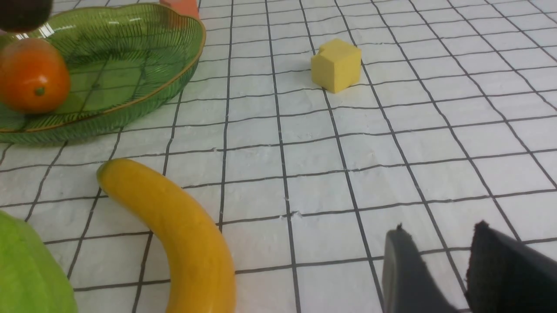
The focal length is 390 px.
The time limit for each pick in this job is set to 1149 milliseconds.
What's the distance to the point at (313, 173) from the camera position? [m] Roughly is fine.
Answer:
about 0.30 m
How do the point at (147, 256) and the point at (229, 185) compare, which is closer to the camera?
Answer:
the point at (147, 256)
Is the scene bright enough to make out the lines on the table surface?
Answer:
Yes, the lighting is bright enough for the dark lines to show clearly.
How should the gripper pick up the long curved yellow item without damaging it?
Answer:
Grip it gently around the middle and avoid squeezing hard.
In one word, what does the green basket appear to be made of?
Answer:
Plastic
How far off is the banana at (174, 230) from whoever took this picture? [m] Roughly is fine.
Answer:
about 0.23 m
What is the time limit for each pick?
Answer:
1149 milliseconds
